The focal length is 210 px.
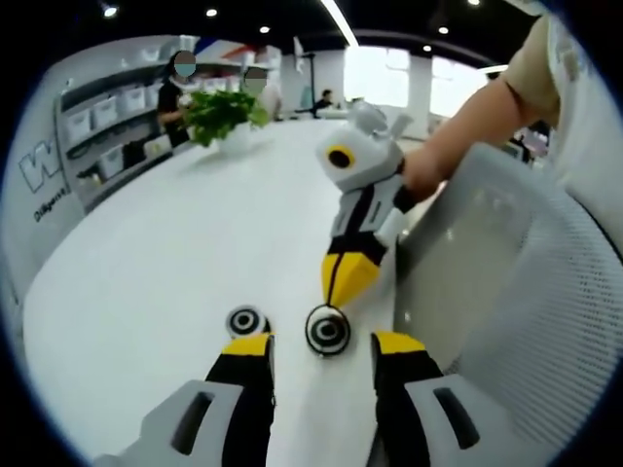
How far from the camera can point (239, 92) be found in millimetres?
576

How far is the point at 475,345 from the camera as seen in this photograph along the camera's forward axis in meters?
0.13

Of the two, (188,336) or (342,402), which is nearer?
(342,402)

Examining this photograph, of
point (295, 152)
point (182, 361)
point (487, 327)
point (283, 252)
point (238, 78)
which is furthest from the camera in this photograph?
point (238, 78)

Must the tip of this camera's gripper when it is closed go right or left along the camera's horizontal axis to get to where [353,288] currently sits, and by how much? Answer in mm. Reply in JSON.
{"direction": "right", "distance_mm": 24}

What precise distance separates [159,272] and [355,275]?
291 millimetres

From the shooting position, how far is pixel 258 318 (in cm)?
18.3

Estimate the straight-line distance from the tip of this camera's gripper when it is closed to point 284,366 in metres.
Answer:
0.08

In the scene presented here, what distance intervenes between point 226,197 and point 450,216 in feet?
1.40

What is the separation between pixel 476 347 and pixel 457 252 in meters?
0.11

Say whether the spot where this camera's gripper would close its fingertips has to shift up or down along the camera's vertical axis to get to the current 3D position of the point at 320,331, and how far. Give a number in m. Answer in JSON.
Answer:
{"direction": "down", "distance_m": 0.023}

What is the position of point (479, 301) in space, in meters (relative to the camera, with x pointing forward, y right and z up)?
(0.147, 0.152, -0.058)

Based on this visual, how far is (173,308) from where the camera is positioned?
0.20m

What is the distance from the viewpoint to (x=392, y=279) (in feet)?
0.78

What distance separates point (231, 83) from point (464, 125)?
3233 mm

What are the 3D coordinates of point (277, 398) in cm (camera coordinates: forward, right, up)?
(13.7, -3.5, -13.6)

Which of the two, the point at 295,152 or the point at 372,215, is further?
the point at 295,152

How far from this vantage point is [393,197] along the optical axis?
0.559 ft

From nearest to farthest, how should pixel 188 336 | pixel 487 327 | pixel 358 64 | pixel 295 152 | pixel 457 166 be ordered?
pixel 487 327 → pixel 188 336 → pixel 457 166 → pixel 295 152 → pixel 358 64

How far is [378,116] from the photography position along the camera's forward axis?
6.50 inches

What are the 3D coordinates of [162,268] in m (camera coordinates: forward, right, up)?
(0.257, -0.248, -0.045)

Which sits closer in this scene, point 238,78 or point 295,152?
point 295,152

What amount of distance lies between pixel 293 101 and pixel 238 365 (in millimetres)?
4969

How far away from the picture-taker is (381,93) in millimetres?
3618

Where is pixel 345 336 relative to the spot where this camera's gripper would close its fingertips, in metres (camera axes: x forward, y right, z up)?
(0.053, 0.019, -0.027)

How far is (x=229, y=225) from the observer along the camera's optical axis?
0.34 m

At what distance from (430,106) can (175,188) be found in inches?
198.84
